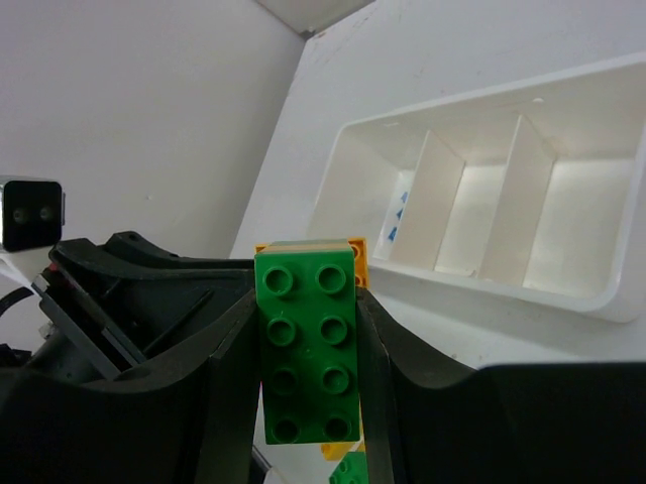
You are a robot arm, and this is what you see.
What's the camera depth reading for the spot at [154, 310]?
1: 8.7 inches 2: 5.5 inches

1

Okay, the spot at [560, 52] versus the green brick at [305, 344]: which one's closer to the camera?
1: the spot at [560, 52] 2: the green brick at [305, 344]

2

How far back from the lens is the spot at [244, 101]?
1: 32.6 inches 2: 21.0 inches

1

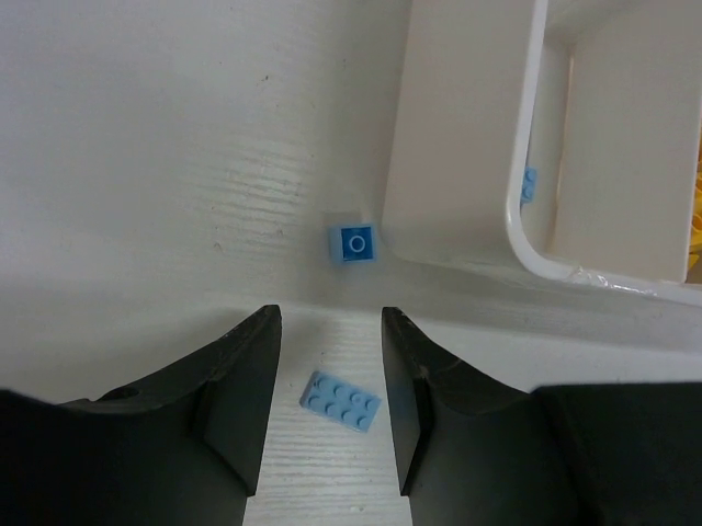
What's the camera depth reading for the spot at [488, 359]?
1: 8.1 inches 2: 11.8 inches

1

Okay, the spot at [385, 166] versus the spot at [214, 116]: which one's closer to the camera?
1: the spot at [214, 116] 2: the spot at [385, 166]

1

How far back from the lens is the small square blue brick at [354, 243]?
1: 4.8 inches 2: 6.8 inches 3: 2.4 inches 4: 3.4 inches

2

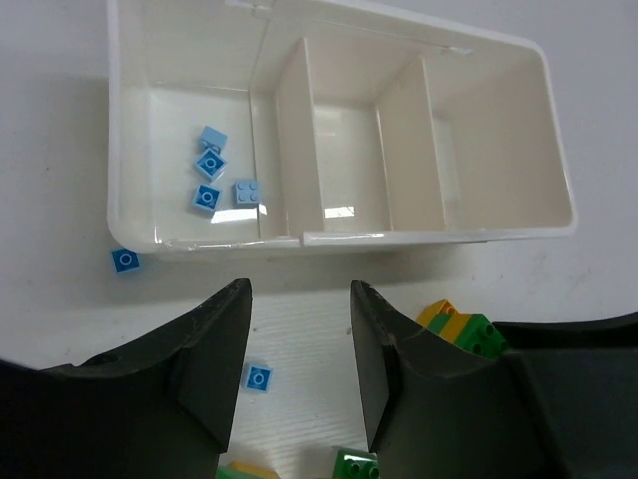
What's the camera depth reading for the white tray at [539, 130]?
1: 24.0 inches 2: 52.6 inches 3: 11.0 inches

3

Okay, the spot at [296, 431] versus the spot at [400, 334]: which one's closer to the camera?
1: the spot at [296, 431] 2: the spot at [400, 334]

2

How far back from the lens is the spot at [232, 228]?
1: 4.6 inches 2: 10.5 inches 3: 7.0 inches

2

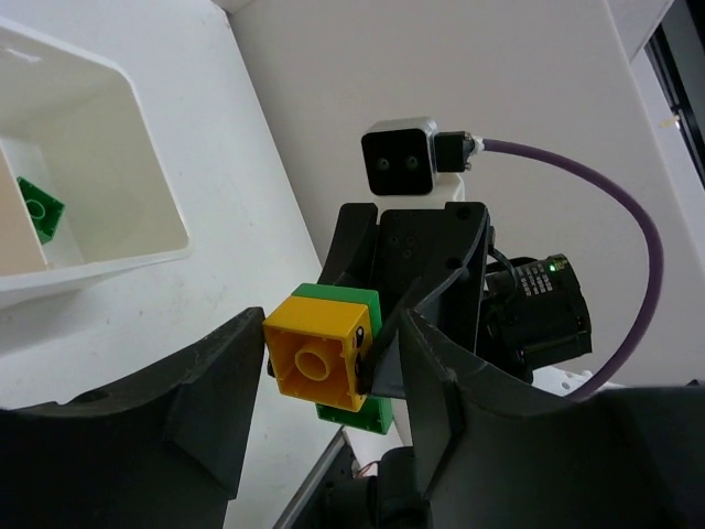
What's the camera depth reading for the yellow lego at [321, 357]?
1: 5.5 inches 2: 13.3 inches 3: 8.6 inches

1

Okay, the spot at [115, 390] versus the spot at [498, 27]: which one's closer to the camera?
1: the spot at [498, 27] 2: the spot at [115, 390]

2

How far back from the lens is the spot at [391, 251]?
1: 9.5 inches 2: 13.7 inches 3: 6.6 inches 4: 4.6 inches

1

